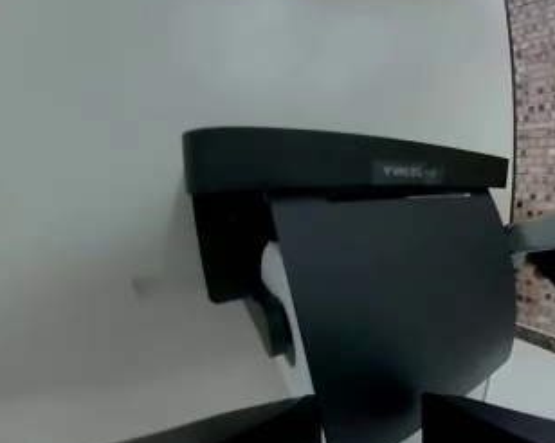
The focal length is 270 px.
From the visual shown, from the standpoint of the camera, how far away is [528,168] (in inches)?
49.42

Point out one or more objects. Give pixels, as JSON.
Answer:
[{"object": "white roll", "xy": [271, 267]}]

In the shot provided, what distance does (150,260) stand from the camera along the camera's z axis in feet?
0.582

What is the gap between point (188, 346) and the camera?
0.608 ft

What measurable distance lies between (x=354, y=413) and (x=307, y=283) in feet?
0.165

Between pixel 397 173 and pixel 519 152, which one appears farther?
pixel 519 152

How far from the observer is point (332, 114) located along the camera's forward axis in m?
0.205

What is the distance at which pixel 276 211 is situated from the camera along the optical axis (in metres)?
0.089

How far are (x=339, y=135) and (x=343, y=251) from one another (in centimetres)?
3.9

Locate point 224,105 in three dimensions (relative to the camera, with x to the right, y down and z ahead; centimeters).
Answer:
(-3.7, -7.7, 18.5)

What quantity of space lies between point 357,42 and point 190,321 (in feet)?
0.827

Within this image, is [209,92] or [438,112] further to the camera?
[438,112]

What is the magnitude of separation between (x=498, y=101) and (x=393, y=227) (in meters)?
0.329

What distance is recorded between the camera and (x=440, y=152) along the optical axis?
4.10 inches

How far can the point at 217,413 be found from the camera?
192 mm

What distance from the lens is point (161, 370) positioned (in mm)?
180

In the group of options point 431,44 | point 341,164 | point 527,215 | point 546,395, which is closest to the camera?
point 341,164

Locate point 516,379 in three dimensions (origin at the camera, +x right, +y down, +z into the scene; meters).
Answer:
(1.436, 0.986, 1.063)
